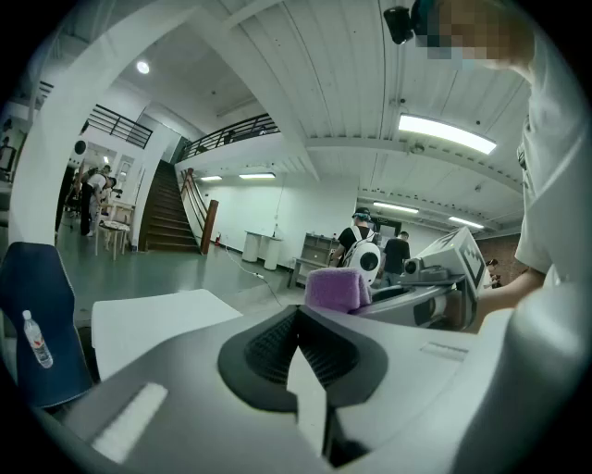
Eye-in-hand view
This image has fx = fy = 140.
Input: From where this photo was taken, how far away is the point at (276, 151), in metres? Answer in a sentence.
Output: It's roughly 2.65 metres from the lens.
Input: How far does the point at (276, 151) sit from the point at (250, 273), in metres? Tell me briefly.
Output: Roughly 2.53 metres.
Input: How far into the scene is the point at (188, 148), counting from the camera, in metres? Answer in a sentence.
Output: It's about 4.65 metres away.
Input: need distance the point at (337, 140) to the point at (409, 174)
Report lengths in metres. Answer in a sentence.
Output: I'd say 1.80 metres.
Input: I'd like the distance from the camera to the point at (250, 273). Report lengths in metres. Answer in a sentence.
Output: It's about 2.57 metres away.
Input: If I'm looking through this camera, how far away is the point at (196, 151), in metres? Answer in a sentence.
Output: The point at (196, 151) sits about 4.19 metres away.
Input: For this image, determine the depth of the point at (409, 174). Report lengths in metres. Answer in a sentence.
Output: I'd say 2.40 metres.
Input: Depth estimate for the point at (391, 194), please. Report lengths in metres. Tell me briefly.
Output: About 3.53 metres.
